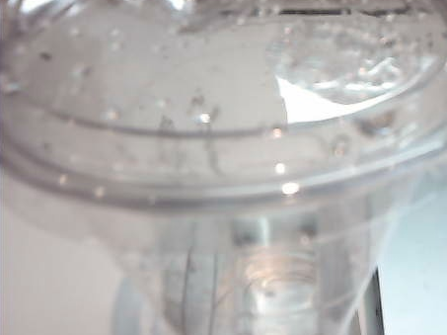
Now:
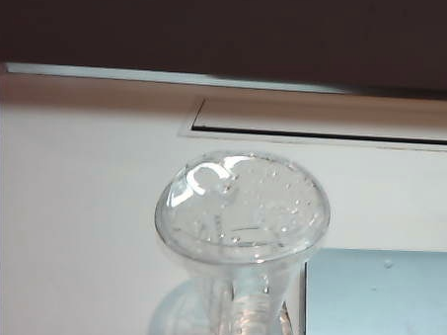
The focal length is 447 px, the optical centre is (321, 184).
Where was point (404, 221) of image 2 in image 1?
out of view
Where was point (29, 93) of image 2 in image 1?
out of view
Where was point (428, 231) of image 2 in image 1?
out of view
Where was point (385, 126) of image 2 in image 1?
out of view
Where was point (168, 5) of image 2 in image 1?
out of view
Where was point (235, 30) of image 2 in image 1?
out of view
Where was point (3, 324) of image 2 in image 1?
out of view
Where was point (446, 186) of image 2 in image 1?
out of view
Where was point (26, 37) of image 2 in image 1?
out of view
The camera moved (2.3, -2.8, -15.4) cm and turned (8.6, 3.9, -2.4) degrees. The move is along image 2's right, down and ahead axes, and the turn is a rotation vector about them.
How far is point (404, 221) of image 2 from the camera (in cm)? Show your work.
Match in image 1: out of view, so can't triangulate
Depth by eye ≈ 46.5 cm
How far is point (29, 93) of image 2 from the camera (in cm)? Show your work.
Match in image 1: out of view, so can't triangulate
Depth by eye ≈ 63.5 cm
